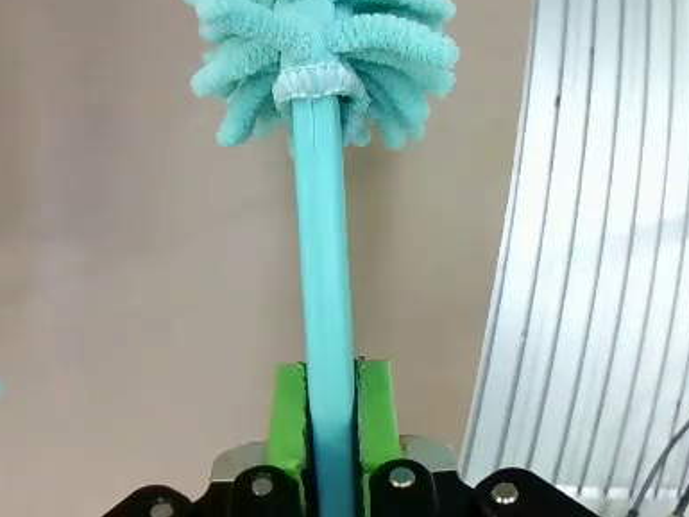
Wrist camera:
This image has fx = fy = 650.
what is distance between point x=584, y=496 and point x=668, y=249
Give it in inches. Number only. 9.8
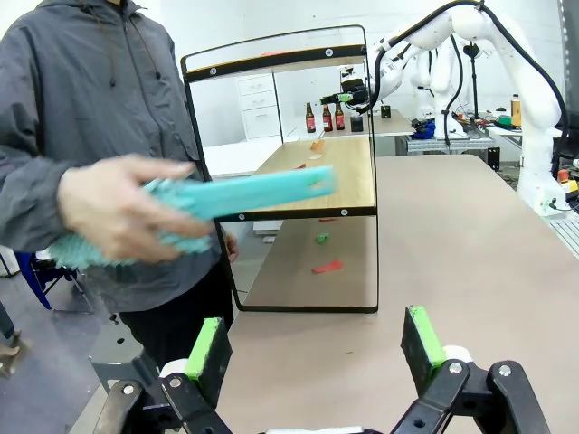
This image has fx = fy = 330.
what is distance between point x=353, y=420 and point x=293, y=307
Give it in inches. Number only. 7.8
